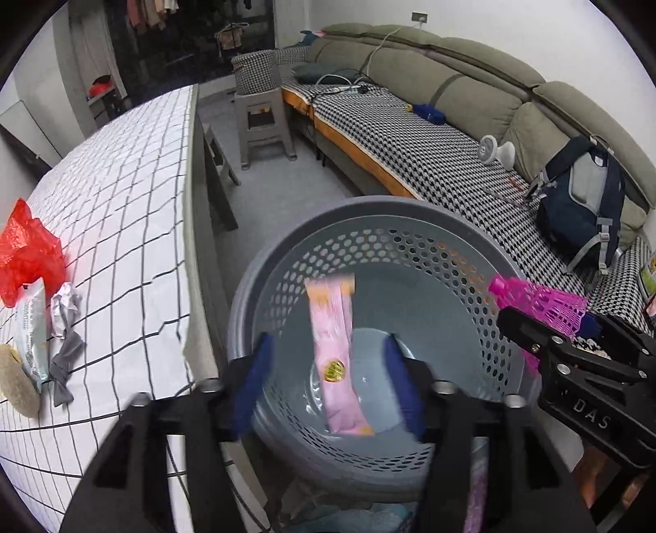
Q: Give me the range from the camera to the spot at (218,164). (Unit: millimeters) Roughly is fine.
A: approx. 1192 mm
Q: Camera distance of the spot at (201,312)? (Unit: millimeters) Roughly is fine.
A: approx. 154 mm
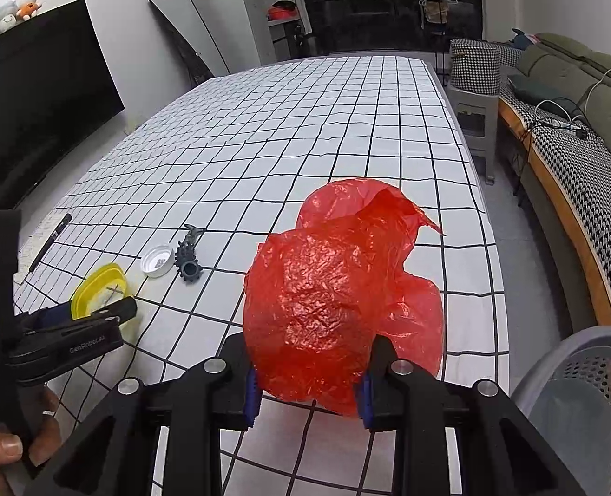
Q: Give me the range from the camera to the spot at (301,329). (Unit: millimeters) Roughly is fine.
A: approx. 80 mm
Q: Camera distance of the spot at (457,268)? (Unit: millimeters) Roughly is fine.
A: approx. 203 mm
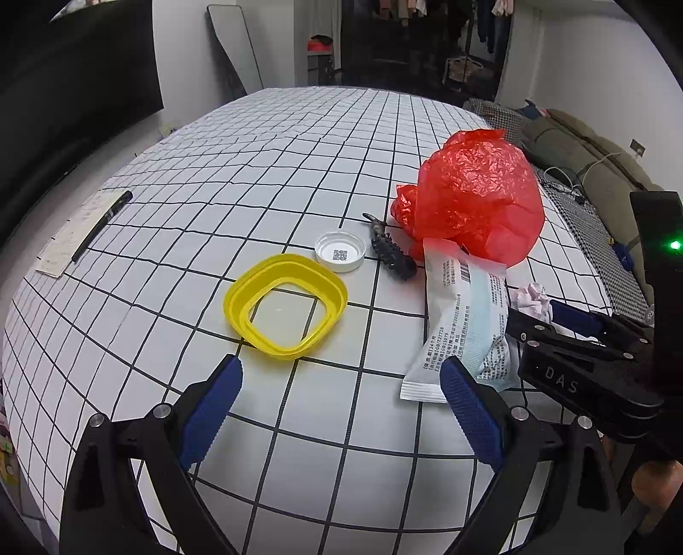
Q: Give me the range from the camera to the spot at (376,470). (Unit: millimeters) Roughly is fine.
A: approx. 115 mm
Q: Camera distance of the spot at (307,465)? (Unit: millimeters) Roughly is fine.
A: approx. 115 mm
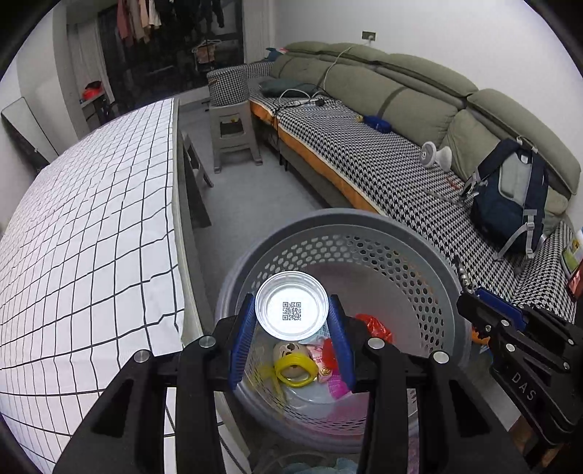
Q: Give me the range from the camera to the spot at (274,209). (Unit: millimeters) Roughly is fine.
A: approx. 1305 mm
Q: Camera distance of the spot at (386,86)? (Unit: millimeters) Roughly is fine.
A: approx. 1058 mm
